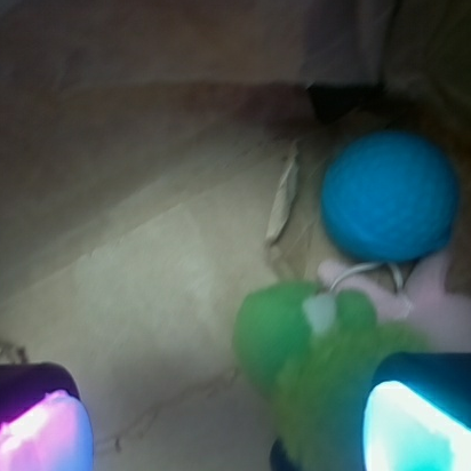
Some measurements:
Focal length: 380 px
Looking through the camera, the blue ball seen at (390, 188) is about 4.1in away.
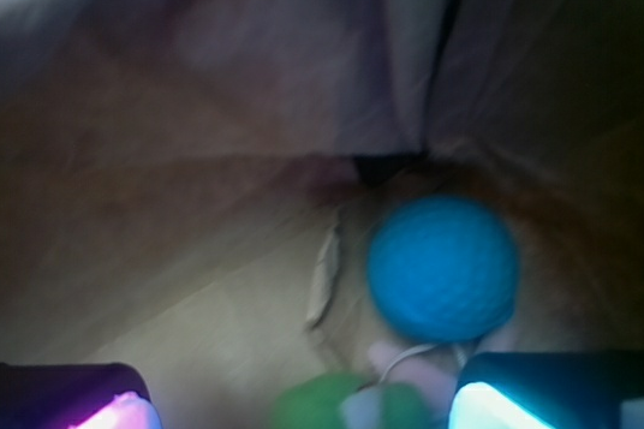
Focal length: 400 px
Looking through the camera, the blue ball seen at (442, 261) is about 3.9in away.
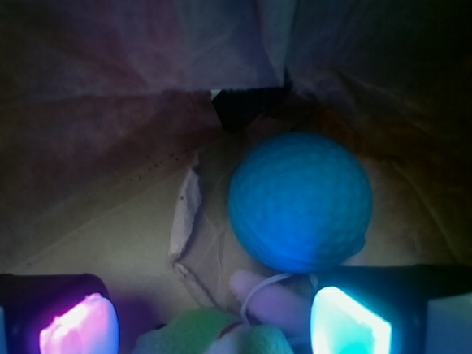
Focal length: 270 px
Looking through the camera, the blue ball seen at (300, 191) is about 2.6in away.
